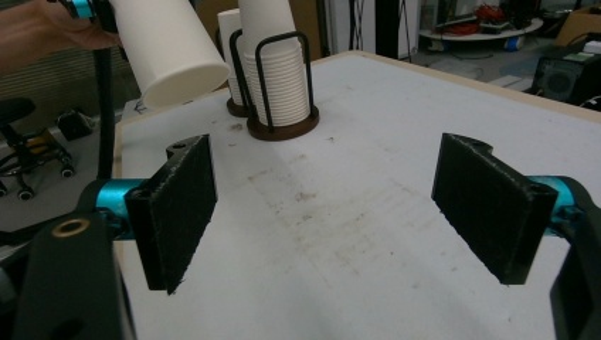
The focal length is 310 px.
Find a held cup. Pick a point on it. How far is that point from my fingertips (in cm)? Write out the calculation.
Where the fingertips would meet: pixel (325, 187), depth ≈ 11.2 cm
Held cup: pixel (166, 46), depth ≈ 20.4 cm
Forward = object depth - fingertip depth = 20.4 - 11.2 = 9.2 cm
Right of the fingertips ≈ -9.8 cm
Down from the fingertips ≈ -8.9 cm
Distance = sqrt(forward^2 + right^2 + down^2) = sqrt(9.2^2 + (-9.8)^2 + (-8.9)^2) = 16.1 cm
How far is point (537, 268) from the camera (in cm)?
21.1
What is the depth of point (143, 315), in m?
0.227
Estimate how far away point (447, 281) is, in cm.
21.3
